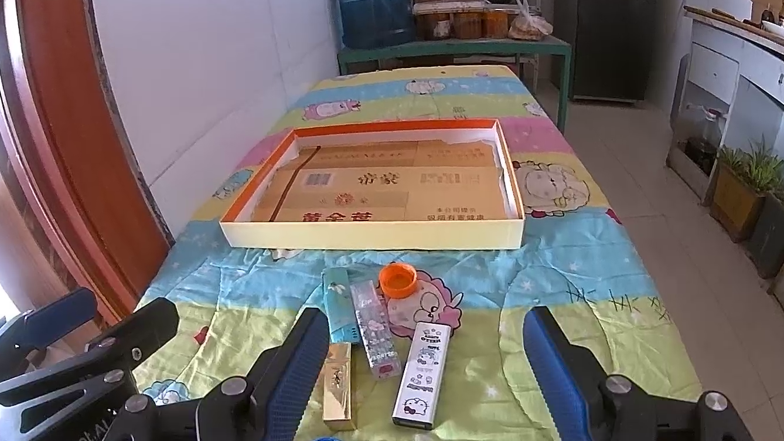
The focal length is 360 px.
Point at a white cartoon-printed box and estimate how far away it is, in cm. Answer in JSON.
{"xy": [422, 376], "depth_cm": 21.9}
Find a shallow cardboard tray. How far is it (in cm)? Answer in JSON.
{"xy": [375, 234], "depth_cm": 32.0}
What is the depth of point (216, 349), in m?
0.25
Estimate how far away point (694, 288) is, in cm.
87.7
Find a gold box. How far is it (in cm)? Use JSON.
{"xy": [337, 386], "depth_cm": 20.7}
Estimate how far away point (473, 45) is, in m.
1.11
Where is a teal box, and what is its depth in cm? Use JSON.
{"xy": [337, 304], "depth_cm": 27.0}
